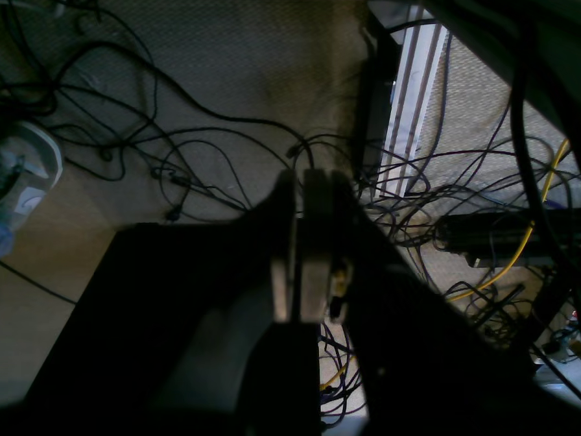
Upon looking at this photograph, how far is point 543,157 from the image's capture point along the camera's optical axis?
0.679 metres

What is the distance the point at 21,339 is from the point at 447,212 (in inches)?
54.88

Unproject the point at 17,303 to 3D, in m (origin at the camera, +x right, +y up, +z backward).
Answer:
(-0.812, -0.256, -1.073)

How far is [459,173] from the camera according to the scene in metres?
0.714

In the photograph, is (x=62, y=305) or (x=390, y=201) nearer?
(x=390, y=201)

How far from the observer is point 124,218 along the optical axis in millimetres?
835

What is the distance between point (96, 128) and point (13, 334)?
934 millimetres

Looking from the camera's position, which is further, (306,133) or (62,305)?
(62,305)

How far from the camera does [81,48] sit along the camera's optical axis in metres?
0.583

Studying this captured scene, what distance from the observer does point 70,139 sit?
70.0 centimetres

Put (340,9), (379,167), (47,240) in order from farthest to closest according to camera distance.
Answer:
(47,240), (379,167), (340,9)

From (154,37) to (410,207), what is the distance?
584 mm

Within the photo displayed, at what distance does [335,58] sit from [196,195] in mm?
402

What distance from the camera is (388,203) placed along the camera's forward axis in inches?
29.93

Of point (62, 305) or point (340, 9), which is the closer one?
point (340, 9)

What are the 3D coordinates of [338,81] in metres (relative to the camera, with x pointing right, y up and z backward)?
(0.080, 0.228, -0.585)

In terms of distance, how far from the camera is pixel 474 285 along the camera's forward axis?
93.1 centimetres

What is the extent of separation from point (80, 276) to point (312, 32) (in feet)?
2.917

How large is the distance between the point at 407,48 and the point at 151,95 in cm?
43.5

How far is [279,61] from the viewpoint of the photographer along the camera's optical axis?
57.3 centimetres

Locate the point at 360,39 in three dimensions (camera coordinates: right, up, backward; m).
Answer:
(0.110, 0.276, -0.541)

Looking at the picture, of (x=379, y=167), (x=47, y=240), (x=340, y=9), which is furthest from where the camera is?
(x=47, y=240)

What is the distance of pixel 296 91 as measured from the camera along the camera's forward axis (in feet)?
1.978
